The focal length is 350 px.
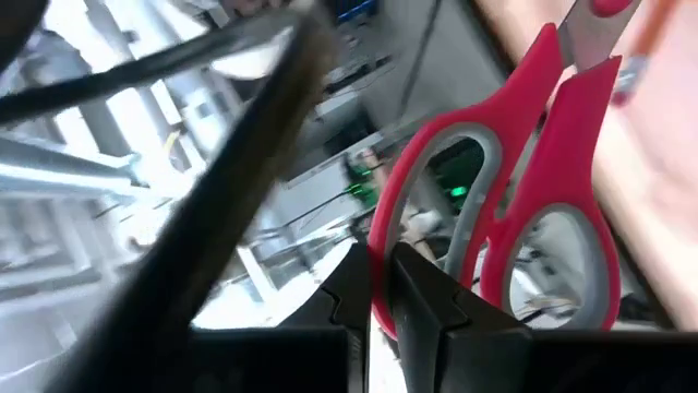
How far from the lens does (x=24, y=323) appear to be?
212.6 centimetres

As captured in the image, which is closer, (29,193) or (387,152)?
(29,193)

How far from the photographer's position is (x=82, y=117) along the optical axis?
3.043m

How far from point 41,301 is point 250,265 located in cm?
186.3

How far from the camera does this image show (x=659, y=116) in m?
0.295

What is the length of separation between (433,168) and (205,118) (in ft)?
8.617

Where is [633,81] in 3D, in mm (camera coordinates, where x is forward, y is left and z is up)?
(299, -241, 101)

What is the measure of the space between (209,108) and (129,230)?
5.171 feet

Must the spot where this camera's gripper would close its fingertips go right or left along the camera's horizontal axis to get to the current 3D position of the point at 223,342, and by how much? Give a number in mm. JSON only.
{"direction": "left", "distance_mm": 23}

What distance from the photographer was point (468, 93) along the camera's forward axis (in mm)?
2659

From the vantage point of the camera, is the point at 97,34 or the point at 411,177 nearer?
the point at 411,177

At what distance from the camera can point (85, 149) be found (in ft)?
9.672

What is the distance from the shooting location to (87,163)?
9.157 feet

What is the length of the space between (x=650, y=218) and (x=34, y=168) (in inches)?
122.04

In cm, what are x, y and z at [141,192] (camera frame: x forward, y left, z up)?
(335.8, 201.1, 6.8)

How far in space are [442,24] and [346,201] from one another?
204.5cm

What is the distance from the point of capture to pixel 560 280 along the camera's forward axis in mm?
2928

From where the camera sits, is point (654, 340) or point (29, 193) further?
point (29, 193)

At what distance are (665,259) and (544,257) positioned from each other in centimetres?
294.0

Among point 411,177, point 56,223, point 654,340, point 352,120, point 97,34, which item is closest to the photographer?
point 654,340

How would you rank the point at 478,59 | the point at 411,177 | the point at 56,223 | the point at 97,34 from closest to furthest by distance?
the point at 411,177
the point at 478,59
the point at 56,223
the point at 97,34

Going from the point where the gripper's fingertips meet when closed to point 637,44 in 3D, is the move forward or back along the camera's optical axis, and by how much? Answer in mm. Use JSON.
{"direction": "forward", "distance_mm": 169}

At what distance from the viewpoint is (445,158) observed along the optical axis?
2.803m

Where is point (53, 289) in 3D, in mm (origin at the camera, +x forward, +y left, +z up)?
(2358, 2008, -608)

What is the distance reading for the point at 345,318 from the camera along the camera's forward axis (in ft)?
0.204

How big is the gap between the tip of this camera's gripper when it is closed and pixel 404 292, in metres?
0.029

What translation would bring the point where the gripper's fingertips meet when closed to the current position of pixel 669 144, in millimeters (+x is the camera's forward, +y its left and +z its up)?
(190, -262, 66)
